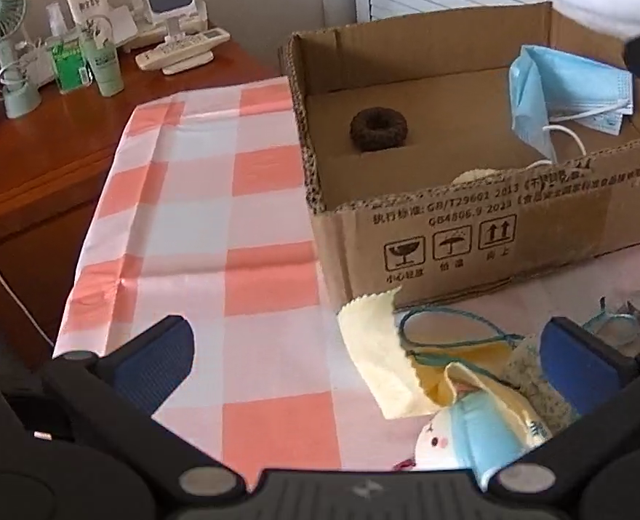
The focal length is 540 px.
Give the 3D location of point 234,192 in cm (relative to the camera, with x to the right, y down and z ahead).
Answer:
(-6.3, -4.8, 39.0)

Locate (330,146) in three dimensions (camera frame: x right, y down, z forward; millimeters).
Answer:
(7, -83, 394)

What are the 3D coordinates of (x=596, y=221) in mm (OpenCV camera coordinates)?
(151, -18, 269)

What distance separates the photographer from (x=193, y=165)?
421 millimetres

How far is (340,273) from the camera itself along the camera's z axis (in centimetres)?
26.5

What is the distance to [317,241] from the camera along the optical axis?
255 millimetres

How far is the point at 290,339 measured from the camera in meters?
0.292

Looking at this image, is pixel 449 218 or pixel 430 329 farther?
pixel 430 329

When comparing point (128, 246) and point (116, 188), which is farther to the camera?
point (116, 188)

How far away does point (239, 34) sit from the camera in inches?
39.52

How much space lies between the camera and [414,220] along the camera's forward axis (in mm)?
247

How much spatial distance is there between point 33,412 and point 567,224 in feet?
0.856

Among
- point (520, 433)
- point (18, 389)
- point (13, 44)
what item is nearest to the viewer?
point (18, 389)

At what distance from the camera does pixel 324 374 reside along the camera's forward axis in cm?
27.3

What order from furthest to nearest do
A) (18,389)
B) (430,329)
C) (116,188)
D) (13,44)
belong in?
1. (13,44)
2. (116,188)
3. (430,329)
4. (18,389)

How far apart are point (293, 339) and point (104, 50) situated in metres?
0.533

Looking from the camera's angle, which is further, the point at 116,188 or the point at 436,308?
the point at 116,188

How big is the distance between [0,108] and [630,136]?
0.815 m

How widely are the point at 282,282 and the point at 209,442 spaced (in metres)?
0.108

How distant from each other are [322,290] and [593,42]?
30.6 centimetres

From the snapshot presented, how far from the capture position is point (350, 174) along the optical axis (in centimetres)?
35.4

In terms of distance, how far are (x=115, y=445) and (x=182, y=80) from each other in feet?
2.224

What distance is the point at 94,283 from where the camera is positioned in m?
0.335
